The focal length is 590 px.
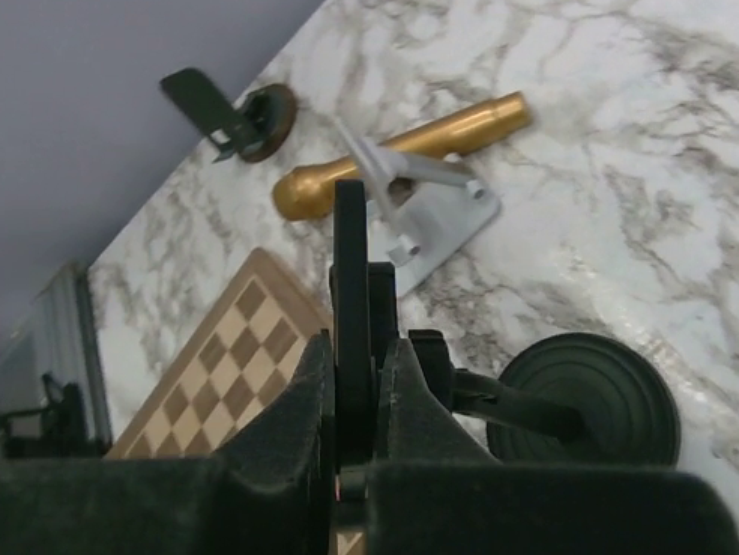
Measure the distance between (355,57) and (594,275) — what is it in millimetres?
343

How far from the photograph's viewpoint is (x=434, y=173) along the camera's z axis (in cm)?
40.7

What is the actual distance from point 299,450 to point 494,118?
388 millimetres

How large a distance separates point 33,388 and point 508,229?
66.0cm

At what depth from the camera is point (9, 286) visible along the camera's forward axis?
0.809 metres

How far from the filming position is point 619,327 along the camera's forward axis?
1.163 feet

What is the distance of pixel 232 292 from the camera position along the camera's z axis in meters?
0.550

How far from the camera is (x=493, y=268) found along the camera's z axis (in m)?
0.419

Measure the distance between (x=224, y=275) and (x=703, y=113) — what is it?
447mm

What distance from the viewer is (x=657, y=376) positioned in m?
0.325

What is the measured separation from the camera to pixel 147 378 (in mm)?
633

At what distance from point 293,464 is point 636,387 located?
0.982 feet

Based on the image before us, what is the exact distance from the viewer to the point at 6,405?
80.2 cm

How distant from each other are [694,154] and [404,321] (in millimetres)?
229

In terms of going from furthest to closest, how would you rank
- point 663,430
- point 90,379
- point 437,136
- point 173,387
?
point 90,379, point 173,387, point 437,136, point 663,430

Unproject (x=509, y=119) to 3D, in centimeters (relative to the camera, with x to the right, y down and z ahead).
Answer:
(10.3, -11.5, 42.4)

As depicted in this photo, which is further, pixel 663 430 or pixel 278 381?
pixel 278 381

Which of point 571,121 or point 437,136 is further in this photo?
point 437,136

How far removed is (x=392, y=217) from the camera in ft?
1.280

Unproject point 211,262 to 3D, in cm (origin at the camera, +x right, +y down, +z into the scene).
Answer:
(-16.6, -1.6, 62.6)

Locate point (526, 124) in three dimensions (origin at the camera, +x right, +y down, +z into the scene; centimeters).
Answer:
(11.8, -11.5, 43.7)

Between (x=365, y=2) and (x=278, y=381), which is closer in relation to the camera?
(x=278, y=381)

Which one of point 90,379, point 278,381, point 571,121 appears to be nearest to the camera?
point 571,121
